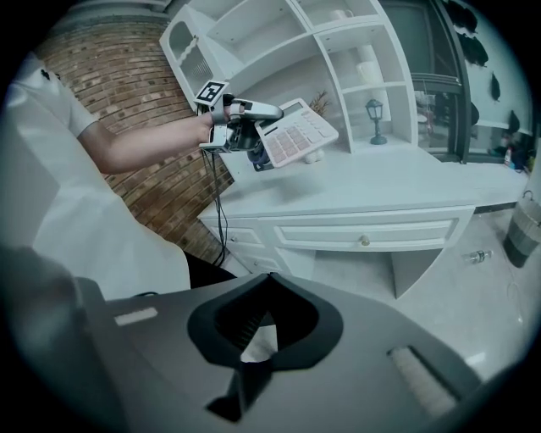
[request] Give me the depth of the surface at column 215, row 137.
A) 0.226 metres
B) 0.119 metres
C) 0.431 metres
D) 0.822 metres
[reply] A) 0.226 metres
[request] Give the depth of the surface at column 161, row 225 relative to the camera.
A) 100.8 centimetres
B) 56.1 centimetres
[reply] B) 56.1 centimetres
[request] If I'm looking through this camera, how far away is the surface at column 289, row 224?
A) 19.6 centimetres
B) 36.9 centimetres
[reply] B) 36.9 centimetres
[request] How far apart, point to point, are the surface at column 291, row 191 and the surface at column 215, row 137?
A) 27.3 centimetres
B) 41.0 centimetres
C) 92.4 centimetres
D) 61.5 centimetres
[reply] A) 27.3 centimetres
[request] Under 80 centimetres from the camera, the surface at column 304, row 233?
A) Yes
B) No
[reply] A) Yes
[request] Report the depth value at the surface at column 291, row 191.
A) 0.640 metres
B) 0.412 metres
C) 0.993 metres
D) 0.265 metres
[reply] B) 0.412 metres
